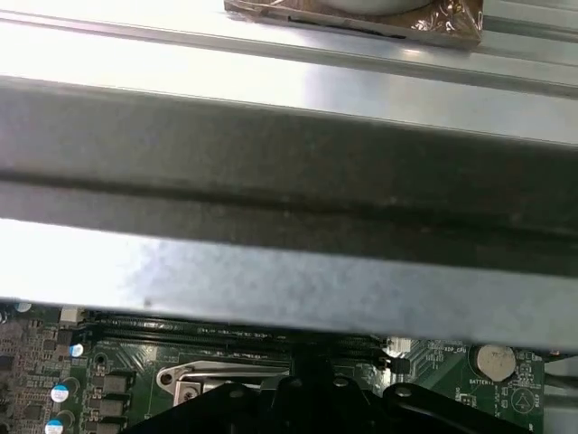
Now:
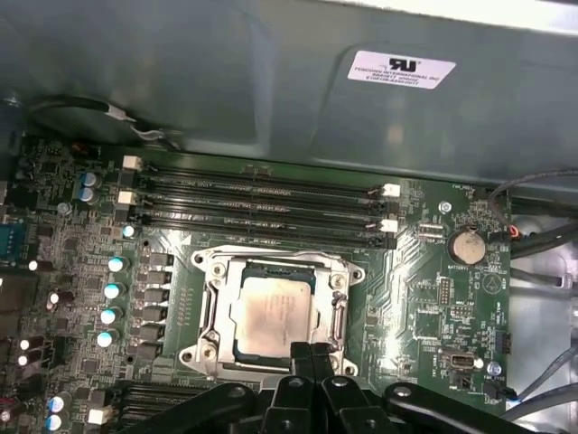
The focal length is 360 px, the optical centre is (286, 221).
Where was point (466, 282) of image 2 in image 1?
[491, 400]
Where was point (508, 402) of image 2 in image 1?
out of view
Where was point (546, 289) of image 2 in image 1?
out of view
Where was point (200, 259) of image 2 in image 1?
[168, 379]
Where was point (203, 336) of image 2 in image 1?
out of view
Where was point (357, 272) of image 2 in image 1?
hidden
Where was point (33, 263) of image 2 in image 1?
out of view
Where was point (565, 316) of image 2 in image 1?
out of view
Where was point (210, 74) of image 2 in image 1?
[155, 219]
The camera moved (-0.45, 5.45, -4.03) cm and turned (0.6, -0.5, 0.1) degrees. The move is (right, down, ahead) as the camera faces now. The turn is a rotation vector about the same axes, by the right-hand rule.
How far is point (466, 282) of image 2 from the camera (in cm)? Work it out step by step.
In image 1: (491, 400)
Lens distortion: small
Corrected for the turn = (491, 400) rotated by (-0.6, 0.5, -0.1) degrees = (497, 405)
Disparity in y = 405 - 282 = 123 px
Pixels from centre = 405 - 221 = 184 px
Depth = (focal length · move down - pixels from centre · move ahead) / disparity = (360 · 5.45 - 184 · (-4.03)) / 123 = (1962 - (-741.52)) / 123 = 2703.52 / 123 = 22.0 cm
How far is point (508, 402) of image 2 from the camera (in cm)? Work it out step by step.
In image 1: out of view, so can't triangulate
Depth ≈ 21.0 cm
